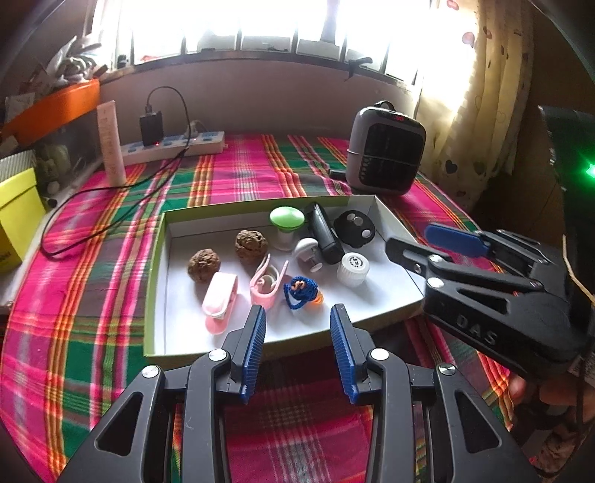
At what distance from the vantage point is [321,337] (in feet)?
0.451

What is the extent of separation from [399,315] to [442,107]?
72.7 centimetres

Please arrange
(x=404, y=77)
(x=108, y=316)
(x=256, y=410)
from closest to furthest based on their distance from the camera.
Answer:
(x=256, y=410) < (x=108, y=316) < (x=404, y=77)

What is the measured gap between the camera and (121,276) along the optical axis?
0.173 metres

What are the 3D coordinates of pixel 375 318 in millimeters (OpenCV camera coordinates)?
(53, 45, 144)

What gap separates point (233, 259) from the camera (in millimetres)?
207

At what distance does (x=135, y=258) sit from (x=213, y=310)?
0.124 m

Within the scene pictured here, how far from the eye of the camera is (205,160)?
14.07 inches

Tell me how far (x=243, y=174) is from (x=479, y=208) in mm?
981

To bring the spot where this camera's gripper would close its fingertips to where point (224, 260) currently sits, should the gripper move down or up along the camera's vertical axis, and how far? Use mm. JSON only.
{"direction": "up", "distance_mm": 27}

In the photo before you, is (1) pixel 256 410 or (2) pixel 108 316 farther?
(2) pixel 108 316

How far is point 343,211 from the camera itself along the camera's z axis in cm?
26.2

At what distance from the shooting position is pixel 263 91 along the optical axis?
0.458 metres

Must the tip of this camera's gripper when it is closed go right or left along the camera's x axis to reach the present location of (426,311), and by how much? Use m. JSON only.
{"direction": "right", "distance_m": 0.059}

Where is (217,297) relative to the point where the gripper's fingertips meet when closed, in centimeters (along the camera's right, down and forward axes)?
(-5.5, -0.4, 1.9)

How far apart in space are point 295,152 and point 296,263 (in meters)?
0.301

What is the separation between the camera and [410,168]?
0.299m

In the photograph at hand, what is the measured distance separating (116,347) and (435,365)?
26.3 centimetres

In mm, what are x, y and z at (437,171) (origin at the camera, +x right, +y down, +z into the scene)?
(490, -284, 655)

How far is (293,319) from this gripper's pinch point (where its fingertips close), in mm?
45

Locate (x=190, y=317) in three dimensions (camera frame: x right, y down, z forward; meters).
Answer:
(-0.082, 0.051, 0.159)

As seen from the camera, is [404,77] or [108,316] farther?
[404,77]

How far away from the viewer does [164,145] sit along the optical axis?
0.354 metres

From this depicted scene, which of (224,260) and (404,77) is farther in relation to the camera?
(404,77)

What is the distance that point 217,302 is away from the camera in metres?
0.146

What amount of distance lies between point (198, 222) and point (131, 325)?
12.0 cm

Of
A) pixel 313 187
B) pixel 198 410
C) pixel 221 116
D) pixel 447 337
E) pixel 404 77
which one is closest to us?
pixel 198 410
